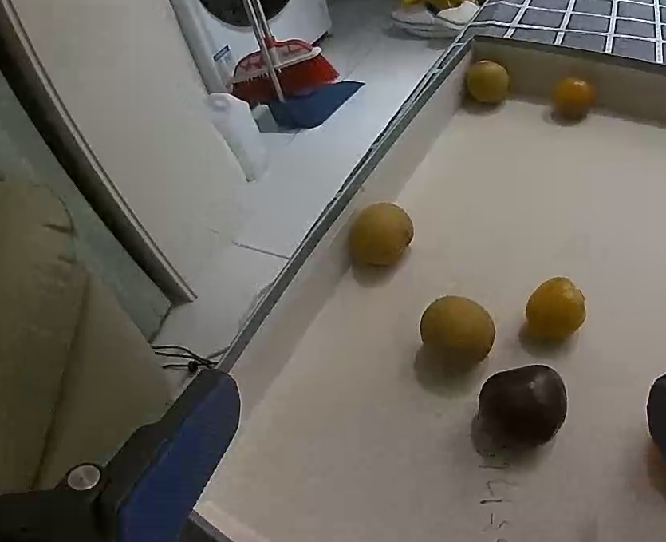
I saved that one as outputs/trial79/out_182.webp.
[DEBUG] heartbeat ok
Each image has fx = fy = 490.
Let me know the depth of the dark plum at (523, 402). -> 5.5 inches
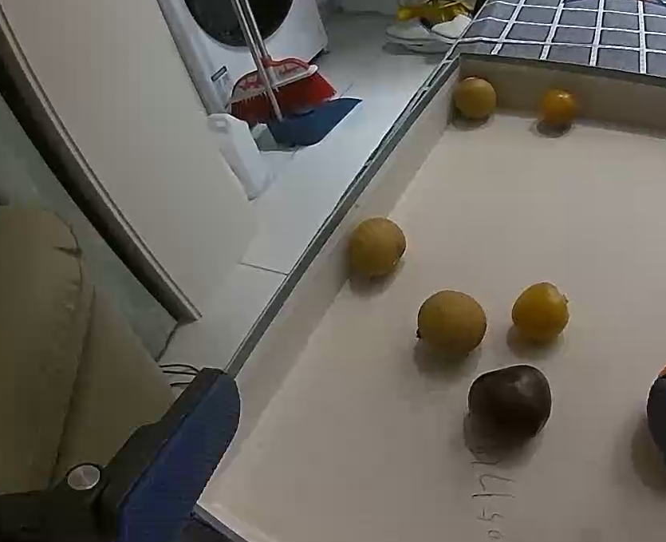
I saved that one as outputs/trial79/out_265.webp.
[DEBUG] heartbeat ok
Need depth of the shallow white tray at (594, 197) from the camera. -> 8.7 inches
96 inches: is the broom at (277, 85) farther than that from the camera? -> No
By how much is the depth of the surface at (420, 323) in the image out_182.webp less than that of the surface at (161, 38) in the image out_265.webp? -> 23.2 inches
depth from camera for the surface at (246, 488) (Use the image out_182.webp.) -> 6.7 inches
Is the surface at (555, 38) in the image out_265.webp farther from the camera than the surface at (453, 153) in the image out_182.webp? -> Yes
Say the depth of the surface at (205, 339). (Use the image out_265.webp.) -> 39.4 inches
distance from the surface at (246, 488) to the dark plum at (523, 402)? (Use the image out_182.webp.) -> 4.1 inches
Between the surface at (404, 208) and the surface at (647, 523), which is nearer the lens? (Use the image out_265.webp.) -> The surface at (647, 523)
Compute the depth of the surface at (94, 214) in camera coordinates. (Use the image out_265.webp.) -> 32.6 inches
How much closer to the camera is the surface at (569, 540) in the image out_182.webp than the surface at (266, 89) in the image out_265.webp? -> 42.5 inches
